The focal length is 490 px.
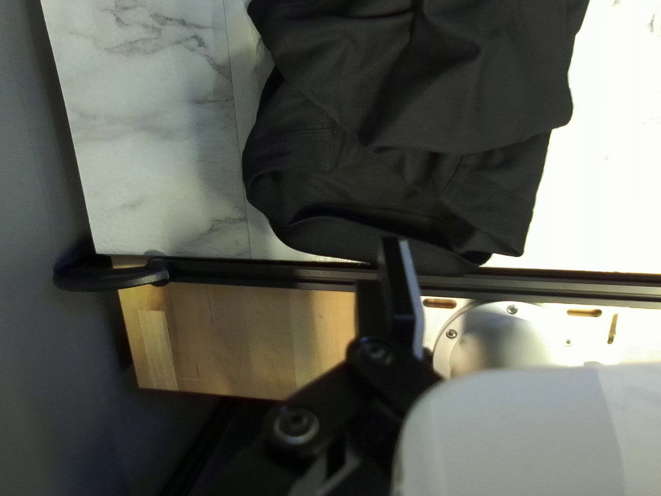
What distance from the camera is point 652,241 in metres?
0.383

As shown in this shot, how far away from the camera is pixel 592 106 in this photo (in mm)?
361

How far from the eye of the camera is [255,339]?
0.498m

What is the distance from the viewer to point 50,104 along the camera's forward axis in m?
0.450

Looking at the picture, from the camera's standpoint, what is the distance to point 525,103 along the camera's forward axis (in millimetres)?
338

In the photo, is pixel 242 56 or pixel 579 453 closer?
pixel 579 453

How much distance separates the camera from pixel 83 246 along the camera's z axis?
492 mm

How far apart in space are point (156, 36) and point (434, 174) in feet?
0.810

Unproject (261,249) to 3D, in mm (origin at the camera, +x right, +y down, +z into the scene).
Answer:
(-63, 2, 452)

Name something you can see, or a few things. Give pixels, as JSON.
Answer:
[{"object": "waistband", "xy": [372, 234]}]

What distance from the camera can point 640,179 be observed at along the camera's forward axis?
0.370 m

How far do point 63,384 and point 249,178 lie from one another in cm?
31.7

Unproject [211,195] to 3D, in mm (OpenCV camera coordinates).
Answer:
(-105, -46, 442)

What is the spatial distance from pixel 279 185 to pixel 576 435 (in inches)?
12.39

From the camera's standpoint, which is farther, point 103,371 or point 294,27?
point 103,371

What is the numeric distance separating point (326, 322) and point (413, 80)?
9.32 inches

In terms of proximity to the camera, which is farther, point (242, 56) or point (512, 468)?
point (242, 56)

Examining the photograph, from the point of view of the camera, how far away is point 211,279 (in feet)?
1.509
